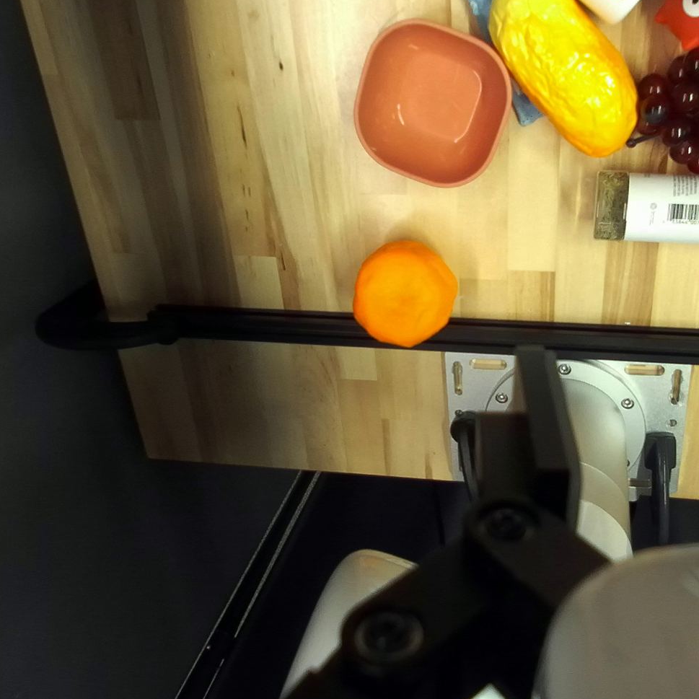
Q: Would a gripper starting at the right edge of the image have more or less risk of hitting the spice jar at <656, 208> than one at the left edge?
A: more
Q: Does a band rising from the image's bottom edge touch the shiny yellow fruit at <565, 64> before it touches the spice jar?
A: no
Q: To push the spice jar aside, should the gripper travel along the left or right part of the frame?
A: right
